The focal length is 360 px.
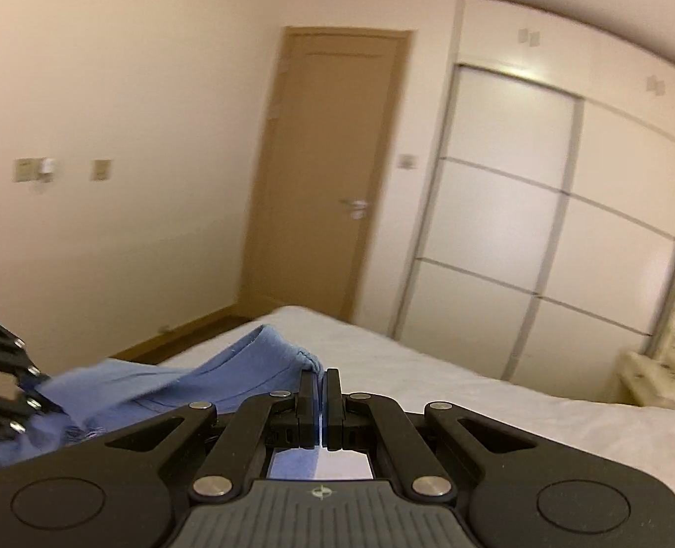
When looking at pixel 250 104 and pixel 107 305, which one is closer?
pixel 107 305

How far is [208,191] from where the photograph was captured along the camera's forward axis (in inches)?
79.03

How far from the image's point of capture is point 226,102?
6.202 feet

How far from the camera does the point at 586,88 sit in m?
1.558

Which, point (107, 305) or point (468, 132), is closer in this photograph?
point (107, 305)

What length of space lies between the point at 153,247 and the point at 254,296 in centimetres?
102.7

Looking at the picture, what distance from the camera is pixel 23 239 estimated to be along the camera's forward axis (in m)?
0.956

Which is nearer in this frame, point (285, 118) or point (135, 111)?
point (135, 111)

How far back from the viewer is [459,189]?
6.522 feet

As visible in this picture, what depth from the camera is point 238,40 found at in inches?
69.66

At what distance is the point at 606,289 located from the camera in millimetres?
1686

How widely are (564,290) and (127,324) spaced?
2.394 m

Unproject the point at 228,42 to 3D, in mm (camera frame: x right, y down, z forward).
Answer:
(-603, -1326, 1694)

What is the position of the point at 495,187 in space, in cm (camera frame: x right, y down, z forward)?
(90.8, -50.0, 190.3)

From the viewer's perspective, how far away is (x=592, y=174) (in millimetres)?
1655

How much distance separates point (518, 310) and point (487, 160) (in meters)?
0.881

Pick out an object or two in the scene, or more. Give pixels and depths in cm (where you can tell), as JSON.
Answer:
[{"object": "brown door", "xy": [327, 182], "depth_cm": 225.5}, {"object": "bed", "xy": [475, 395], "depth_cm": 109.3}, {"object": "shirt", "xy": [238, 380]}, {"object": "white sliding wardrobe", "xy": [554, 236], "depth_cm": 180.1}]

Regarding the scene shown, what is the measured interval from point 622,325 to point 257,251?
2.474 meters
